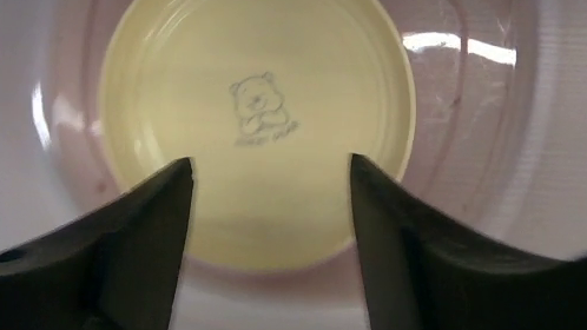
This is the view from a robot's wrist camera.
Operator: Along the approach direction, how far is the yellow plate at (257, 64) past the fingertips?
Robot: Roughly 0.134 m.
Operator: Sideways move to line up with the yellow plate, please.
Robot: 0.013 m left, approximately.
